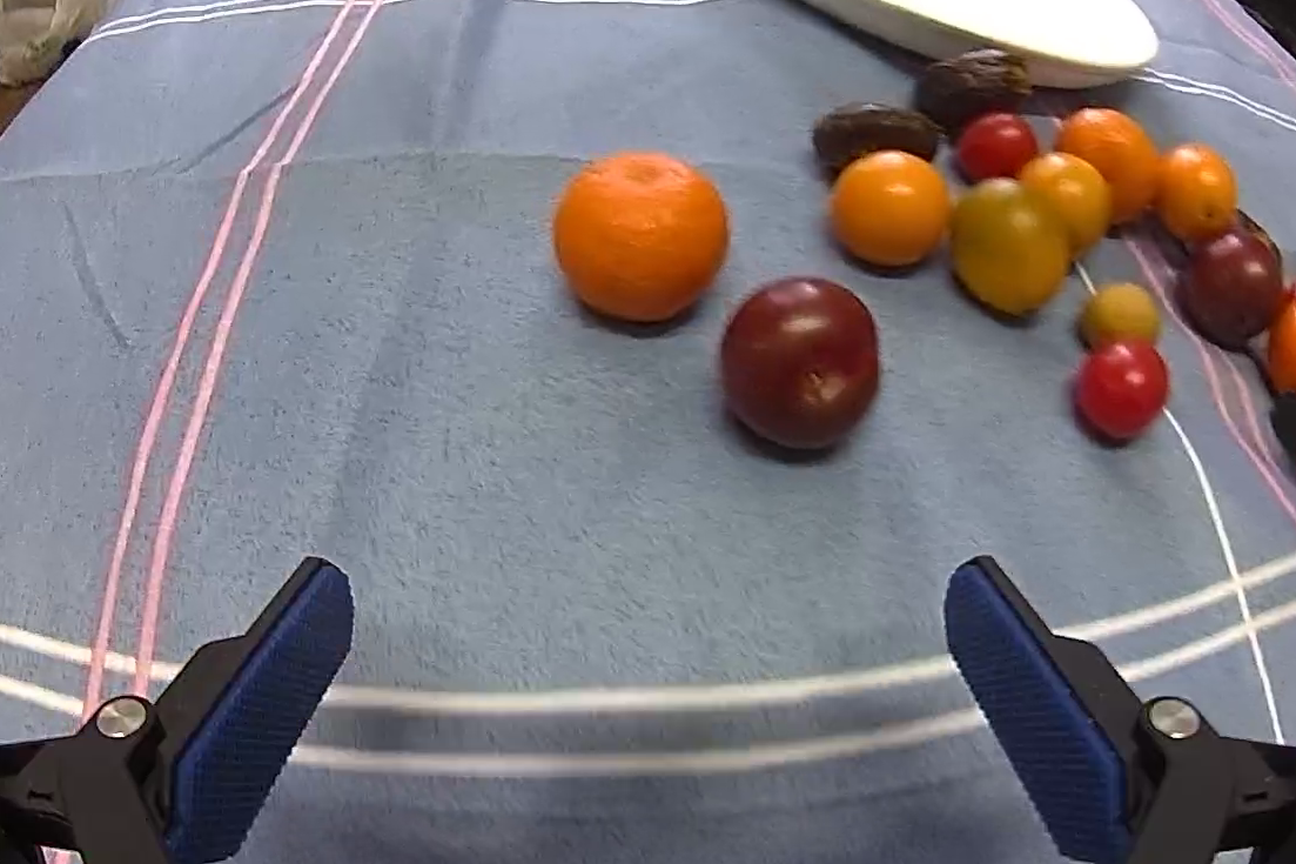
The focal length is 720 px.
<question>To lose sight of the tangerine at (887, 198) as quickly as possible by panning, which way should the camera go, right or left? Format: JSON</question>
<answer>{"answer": "left"}</answer>
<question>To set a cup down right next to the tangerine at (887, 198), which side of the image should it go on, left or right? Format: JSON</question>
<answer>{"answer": "right"}</answer>
